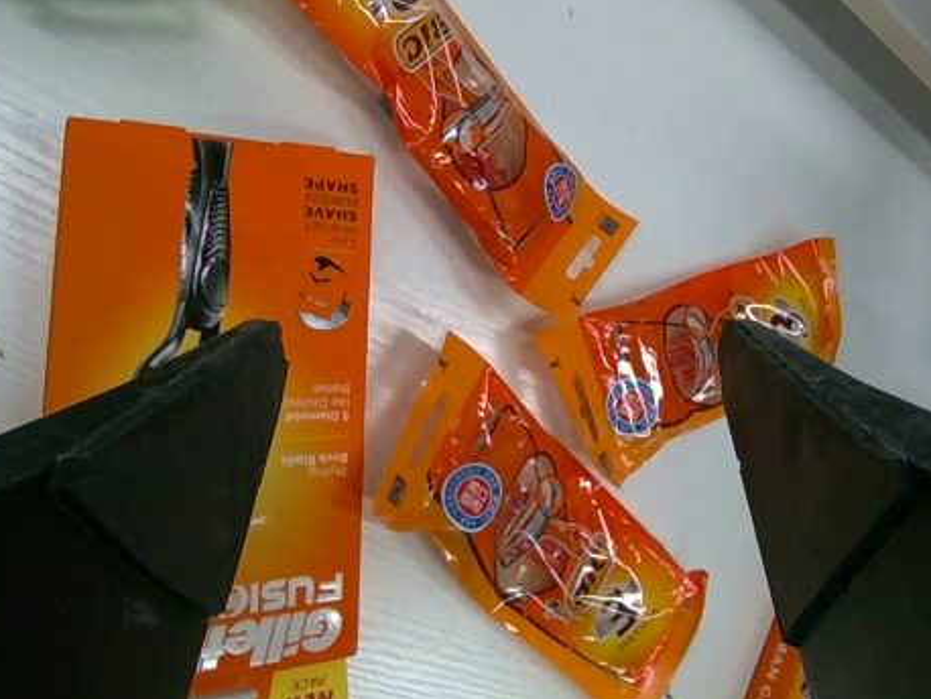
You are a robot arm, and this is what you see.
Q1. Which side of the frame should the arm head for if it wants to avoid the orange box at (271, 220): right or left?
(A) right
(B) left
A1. (A)

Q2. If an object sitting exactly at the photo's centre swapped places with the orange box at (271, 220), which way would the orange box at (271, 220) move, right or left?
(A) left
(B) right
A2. (B)

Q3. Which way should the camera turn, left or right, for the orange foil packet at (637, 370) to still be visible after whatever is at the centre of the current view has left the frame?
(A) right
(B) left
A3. (A)

